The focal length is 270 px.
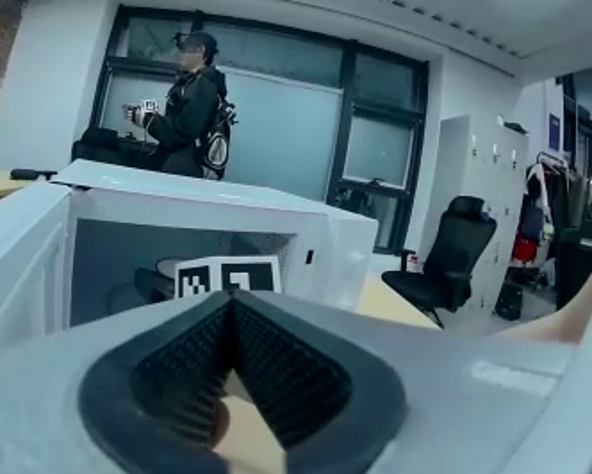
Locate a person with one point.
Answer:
[189, 95]

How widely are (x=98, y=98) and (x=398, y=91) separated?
3237 mm

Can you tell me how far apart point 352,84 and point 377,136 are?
0.594 metres

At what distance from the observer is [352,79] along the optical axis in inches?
99.09

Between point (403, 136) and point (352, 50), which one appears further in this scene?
point (403, 136)

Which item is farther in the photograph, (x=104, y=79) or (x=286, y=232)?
(x=104, y=79)

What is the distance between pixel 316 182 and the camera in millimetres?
2724

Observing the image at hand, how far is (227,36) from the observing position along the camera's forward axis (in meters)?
2.201

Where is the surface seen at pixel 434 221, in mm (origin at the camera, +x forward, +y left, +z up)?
(2753, -1398, 104)

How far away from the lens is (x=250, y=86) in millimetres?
2376

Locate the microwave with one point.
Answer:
[179, 228]

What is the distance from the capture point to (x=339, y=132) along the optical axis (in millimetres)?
2625

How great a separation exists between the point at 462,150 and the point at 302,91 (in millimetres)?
1654

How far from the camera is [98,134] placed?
1.710 m

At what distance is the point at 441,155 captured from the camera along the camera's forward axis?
2.707 metres

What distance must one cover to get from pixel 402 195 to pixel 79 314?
300.3 cm

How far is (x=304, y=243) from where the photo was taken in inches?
14.91

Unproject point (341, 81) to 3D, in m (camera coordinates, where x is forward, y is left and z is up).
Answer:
(2.510, -0.539, 1.554)
